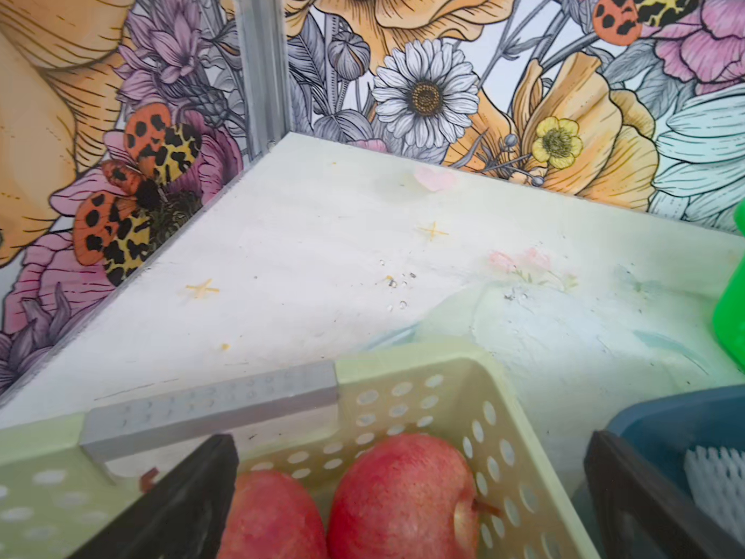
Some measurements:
The remaining forward travel before the fingers are even with the red apple at (403, 515) is 1.4 centimeters.
The TCP must translate sideways to align with the red apple at (403, 515), by 0.5 centimeters left.
The up/down move of the end effector in its own frame that lines it up with the red apple at (403, 515) is 5.0 centimeters down.
